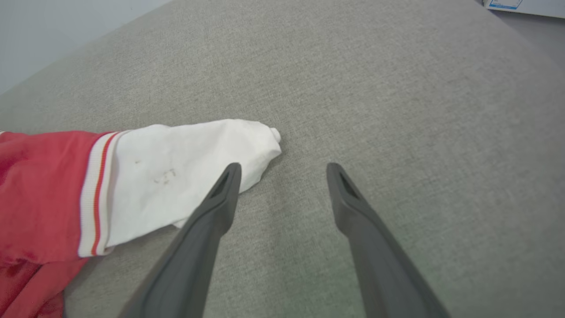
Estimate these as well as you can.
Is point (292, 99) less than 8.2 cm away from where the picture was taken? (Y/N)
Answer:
N
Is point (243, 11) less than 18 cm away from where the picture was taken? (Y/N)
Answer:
N
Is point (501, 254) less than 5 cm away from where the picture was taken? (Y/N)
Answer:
N
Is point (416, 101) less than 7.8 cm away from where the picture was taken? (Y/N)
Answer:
N
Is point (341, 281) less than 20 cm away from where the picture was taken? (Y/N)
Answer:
Y
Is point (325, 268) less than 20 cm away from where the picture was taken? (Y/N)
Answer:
Y
